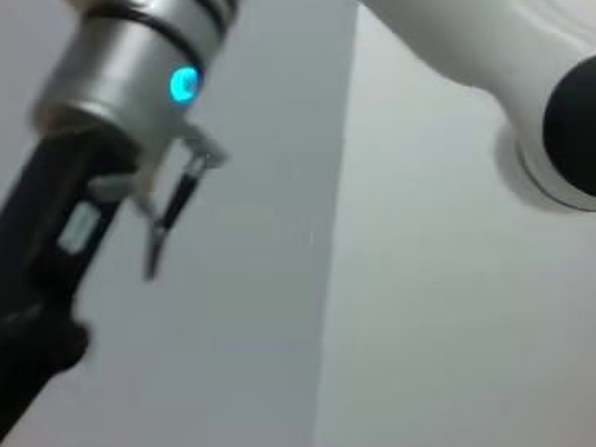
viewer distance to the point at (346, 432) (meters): 2.682
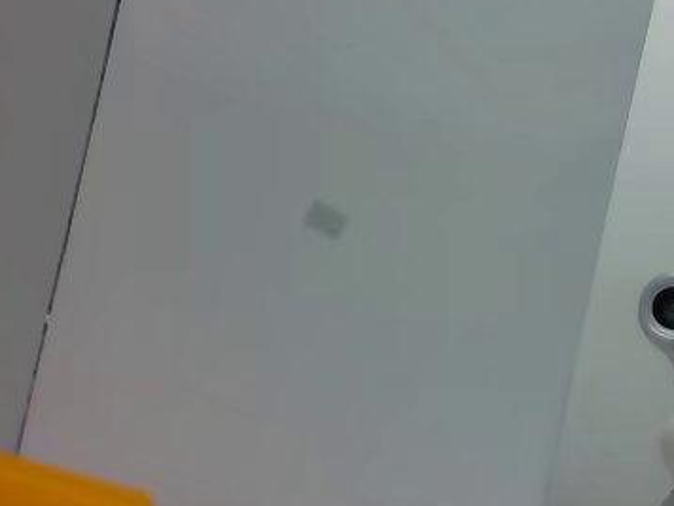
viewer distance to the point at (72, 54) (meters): 0.853
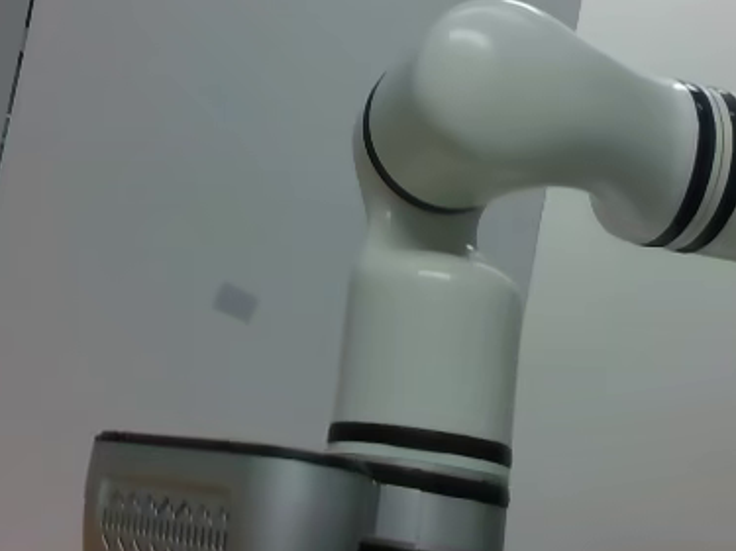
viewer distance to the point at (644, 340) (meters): 2.702
